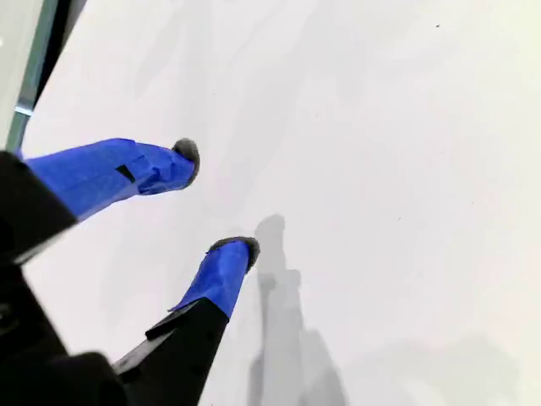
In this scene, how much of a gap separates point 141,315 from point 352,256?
160 millimetres

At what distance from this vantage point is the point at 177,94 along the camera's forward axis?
0.258 m

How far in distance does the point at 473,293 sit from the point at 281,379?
3.18 inches

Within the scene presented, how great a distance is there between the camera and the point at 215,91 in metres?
0.221

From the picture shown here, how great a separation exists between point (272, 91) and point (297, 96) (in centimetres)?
1.9

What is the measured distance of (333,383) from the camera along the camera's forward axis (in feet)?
0.418

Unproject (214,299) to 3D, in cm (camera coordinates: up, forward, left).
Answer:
(-2.6, 10.3, 1.6)

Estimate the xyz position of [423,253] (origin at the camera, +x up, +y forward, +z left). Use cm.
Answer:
(-1.5, 11.1, -4.4)

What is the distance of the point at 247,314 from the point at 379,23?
0.419 feet

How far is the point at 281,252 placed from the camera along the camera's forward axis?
157 millimetres

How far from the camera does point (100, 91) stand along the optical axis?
377 mm

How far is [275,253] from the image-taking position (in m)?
0.160

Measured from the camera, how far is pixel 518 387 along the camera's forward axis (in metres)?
0.087

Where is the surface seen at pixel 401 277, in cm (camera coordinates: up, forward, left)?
(-2.3, 11.5, -3.8)

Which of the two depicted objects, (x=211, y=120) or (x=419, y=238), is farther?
(x=211, y=120)

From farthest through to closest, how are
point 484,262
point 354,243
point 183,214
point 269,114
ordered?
point 183,214 > point 269,114 > point 354,243 > point 484,262

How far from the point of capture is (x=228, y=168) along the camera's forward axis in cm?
19.7

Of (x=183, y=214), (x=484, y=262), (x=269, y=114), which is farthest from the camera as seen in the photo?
(x=183, y=214)

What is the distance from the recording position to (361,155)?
135mm

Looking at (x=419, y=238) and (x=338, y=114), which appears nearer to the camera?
(x=419, y=238)

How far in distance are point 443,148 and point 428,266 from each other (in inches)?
1.36

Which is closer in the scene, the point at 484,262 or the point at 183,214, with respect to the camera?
the point at 484,262
